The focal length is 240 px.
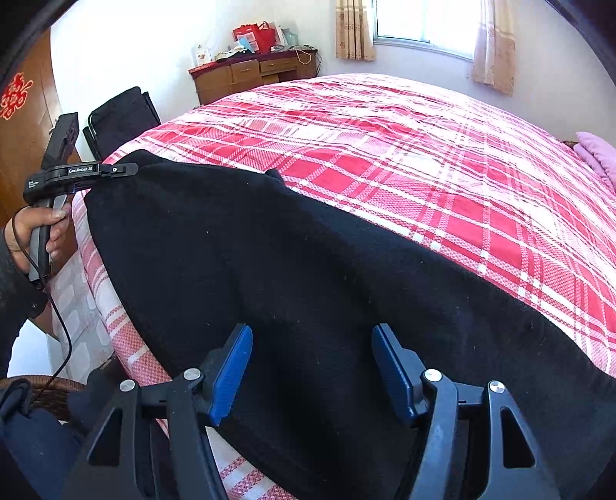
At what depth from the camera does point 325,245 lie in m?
0.144

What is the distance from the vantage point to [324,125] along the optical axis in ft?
1.097

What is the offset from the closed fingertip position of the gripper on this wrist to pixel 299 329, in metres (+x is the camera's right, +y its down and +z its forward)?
(-0.007, -0.003, -0.008)

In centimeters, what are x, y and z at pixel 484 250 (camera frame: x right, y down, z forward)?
(14.1, -1.1, 15.5)

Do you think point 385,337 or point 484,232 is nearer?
point 385,337

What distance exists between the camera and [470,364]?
4.10 inches

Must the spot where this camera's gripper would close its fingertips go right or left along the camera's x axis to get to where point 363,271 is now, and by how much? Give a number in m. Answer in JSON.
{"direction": "right", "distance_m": 0.029}

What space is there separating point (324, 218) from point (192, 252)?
0.096 meters

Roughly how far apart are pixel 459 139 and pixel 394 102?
0.796ft

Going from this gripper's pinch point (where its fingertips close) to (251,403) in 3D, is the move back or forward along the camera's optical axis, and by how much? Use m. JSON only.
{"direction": "back", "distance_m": 0.027}

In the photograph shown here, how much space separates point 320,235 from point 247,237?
1.96 inches

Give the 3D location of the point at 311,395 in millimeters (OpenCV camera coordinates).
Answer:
(0, 64, 103)

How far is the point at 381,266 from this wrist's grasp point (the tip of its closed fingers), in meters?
0.054

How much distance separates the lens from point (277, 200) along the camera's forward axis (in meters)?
0.169

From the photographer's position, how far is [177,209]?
18.0cm

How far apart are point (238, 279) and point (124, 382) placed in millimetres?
92

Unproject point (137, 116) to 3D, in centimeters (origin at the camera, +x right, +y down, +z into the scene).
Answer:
(-136.7, -116.6, 120.7)

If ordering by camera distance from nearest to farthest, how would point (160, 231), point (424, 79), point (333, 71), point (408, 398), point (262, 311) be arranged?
point (408, 398) → point (262, 311) → point (160, 231) → point (424, 79) → point (333, 71)

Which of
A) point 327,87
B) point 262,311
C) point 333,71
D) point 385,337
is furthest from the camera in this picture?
point 333,71

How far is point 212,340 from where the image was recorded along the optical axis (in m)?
0.119

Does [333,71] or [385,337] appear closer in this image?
[385,337]

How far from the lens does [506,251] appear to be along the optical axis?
152 mm

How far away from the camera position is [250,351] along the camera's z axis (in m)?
0.108

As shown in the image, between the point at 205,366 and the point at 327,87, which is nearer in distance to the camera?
the point at 205,366

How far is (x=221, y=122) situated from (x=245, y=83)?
5.313 feet

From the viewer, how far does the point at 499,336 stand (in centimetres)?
11.2

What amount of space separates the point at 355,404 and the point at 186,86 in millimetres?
2450
